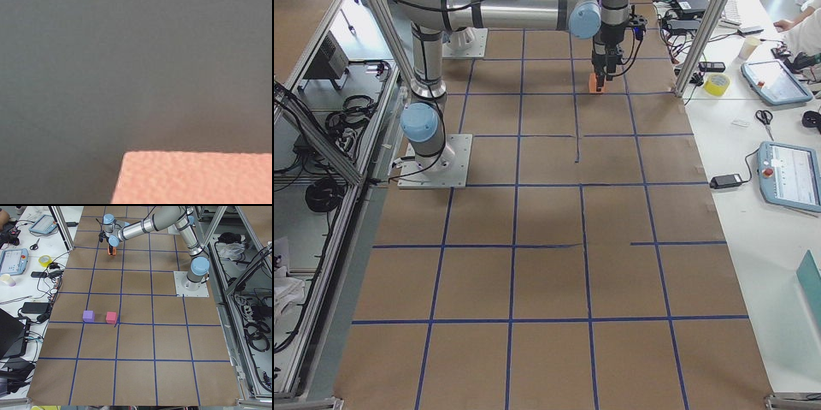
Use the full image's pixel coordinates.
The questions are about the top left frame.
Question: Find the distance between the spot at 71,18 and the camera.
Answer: 0.152 m or so.

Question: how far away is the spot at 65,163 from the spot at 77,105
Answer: About 0.019 m.

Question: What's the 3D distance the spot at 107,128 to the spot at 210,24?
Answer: That's roughly 0.046 m.

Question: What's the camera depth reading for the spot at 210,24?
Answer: Approximately 0.150 m.

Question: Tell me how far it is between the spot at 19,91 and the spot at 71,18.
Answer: 0.028 m or so.

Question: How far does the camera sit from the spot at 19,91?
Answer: Its depth is about 0.156 m.

